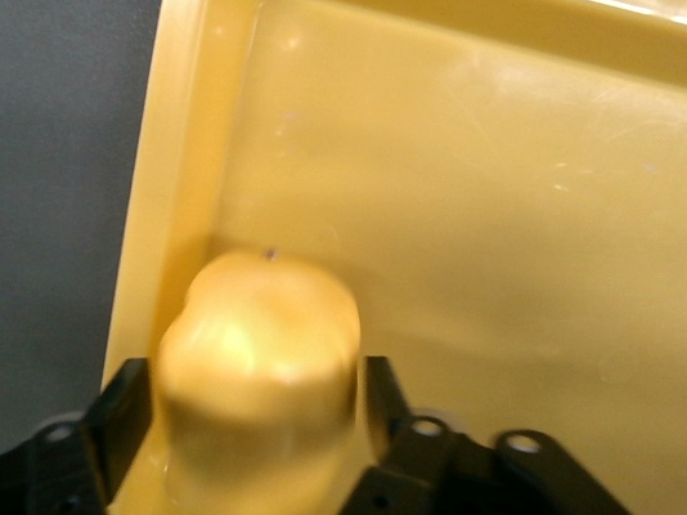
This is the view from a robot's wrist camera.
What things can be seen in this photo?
A yellow tray, a rounded yellow object, black gripper fingers and a dark surface.
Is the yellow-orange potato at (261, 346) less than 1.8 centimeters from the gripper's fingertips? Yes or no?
no
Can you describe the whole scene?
A shiny, rounded yellow object with a small dark spot at its top sits near the edge of a yellow tray. Two black gripper fingers are on either side of it. A dark grey surface shows beyond the tray on the left, and the picture is a little blurry.
